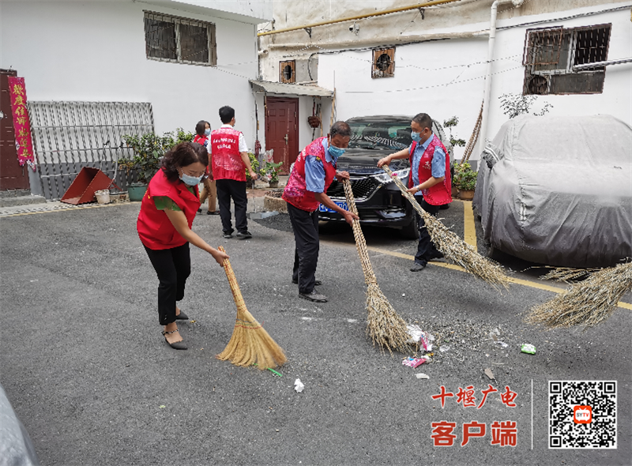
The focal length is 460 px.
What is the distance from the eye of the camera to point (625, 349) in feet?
11.3

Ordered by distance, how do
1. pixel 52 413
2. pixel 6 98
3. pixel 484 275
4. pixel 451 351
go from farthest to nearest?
1. pixel 6 98
2. pixel 484 275
3. pixel 451 351
4. pixel 52 413

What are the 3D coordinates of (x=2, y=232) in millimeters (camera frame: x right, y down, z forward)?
(-4528, -6, 6711)

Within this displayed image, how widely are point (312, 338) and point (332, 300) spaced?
83 cm

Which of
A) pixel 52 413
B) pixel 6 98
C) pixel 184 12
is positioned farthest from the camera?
pixel 184 12

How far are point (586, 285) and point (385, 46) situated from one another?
11.7m

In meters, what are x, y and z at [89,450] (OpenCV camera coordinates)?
(-1.16, 1.11, 2.37)

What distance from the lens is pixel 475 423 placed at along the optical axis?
103 inches

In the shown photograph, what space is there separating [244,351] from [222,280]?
180cm

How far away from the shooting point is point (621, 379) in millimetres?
3061

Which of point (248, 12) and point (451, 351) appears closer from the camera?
point (451, 351)

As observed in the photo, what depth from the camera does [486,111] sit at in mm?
11680

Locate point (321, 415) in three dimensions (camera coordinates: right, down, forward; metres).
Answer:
(0.03, 1.04, 2.66)

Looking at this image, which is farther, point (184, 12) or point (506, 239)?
point (184, 12)

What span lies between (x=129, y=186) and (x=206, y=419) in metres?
8.05

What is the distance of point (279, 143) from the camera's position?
14.3 m

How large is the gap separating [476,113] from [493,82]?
2.71ft

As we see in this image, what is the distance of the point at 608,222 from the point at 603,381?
2.08 meters

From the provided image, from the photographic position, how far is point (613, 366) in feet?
10.6

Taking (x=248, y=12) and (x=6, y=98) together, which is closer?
(x=6, y=98)

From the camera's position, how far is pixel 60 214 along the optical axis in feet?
26.3

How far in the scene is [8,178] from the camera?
28.5 ft

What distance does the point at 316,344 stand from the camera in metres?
3.48
